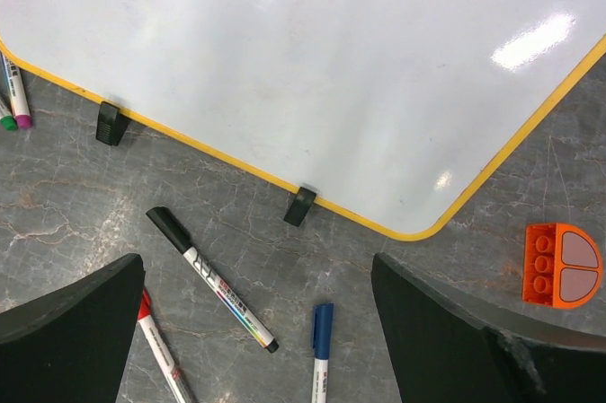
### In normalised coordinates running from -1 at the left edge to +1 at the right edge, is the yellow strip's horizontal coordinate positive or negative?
Positive

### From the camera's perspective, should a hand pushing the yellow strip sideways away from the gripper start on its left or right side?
Left

